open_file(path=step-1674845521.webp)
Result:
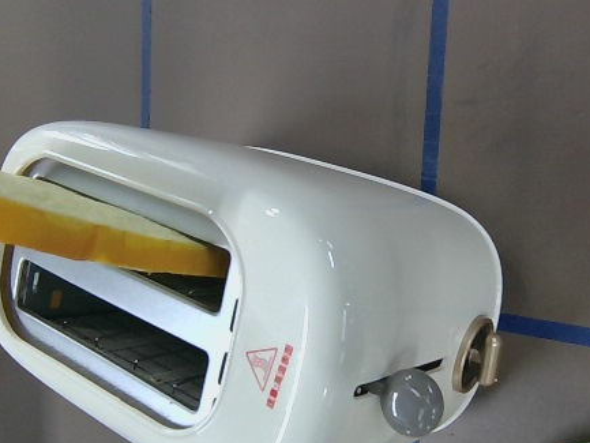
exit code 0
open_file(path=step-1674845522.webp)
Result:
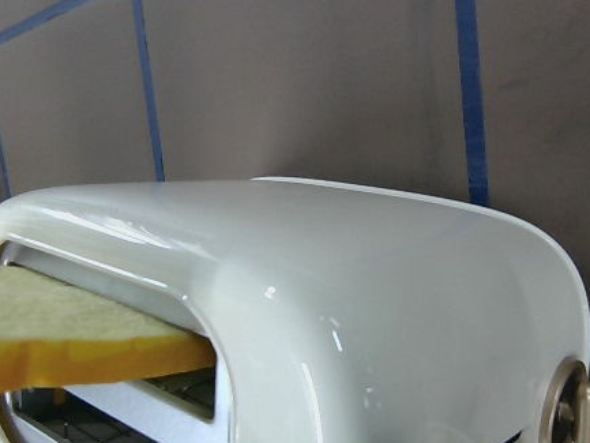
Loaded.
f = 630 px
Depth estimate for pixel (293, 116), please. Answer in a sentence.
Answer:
The distance from the camera to pixel (293, 116) is 36.6cm.
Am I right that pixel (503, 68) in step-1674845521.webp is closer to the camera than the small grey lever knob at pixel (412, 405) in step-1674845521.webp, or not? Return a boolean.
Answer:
False
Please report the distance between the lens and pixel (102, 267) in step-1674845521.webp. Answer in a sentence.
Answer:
Along the camera's viewing axis, pixel (102, 267) in step-1674845521.webp is 28.9cm out.
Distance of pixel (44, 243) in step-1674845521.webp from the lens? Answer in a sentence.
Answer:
The distance between the lens and pixel (44, 243) in step-1674845521.webp is 21.4cm.
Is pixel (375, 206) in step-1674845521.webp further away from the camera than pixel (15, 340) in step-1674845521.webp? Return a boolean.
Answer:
False
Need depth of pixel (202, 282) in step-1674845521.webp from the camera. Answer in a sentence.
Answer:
Looking through the camera, pixel (202, 282) in step-1674845521.webp is about 27.9cm away.
